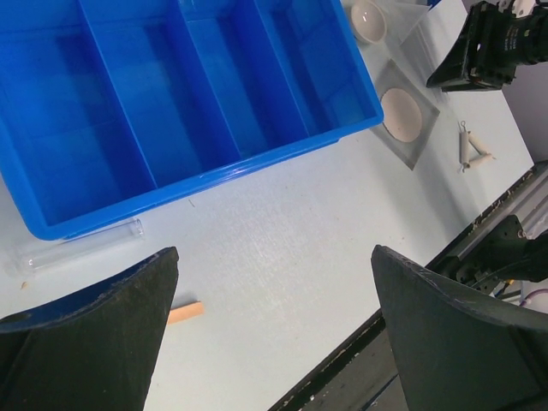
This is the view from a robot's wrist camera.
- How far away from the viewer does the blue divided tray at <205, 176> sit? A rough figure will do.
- 28 centimeters
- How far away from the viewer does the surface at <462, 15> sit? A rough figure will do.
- 61 centimeters
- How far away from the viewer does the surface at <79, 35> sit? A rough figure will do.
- 32 centimeters
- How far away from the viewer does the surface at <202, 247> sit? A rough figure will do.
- 35 centimeters
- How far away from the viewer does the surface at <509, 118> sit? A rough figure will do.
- 64 centimeters
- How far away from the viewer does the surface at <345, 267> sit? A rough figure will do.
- 43 centimeters
